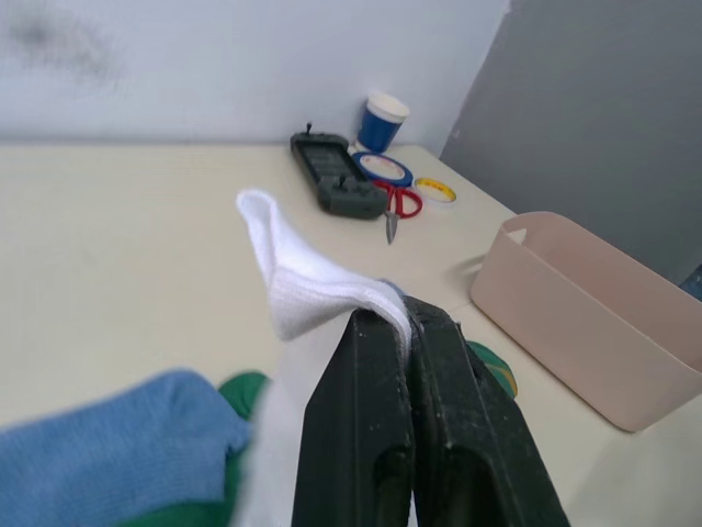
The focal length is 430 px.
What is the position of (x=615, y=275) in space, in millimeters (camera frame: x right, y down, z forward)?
(318, 16, 522)

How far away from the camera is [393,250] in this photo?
0.544 metres

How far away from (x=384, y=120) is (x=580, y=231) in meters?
0.369

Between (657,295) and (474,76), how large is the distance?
59.0 cm

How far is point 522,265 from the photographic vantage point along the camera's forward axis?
44.1 cm

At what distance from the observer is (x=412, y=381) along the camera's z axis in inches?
2.71

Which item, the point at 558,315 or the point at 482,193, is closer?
the point at 558,315

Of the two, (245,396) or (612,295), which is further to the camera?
(612,295)

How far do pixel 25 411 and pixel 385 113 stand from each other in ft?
2.100

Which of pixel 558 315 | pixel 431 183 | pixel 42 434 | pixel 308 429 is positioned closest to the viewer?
pixel 308 429

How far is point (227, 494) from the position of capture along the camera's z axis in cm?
24.9

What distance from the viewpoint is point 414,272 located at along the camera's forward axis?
520mm

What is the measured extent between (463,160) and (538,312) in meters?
0.599

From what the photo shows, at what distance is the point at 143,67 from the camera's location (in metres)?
0.509

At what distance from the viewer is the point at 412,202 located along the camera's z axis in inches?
26.78

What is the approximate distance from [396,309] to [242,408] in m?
0.252

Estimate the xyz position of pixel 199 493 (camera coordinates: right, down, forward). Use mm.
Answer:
(-86, 131, 244)

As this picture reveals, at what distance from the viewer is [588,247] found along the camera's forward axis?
538 mm

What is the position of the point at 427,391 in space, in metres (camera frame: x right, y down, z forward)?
(0.011, 0.019, 0.063)

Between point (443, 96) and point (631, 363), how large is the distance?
26.02 inches

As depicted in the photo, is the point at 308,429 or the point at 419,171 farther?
the point at 419,171

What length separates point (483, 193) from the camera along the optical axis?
81.3 cm

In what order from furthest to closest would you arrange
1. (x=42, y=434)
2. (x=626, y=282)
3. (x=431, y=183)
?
1. (x=431, y=183)
2. (x=626, y=282)
3. (x=42, y=434)
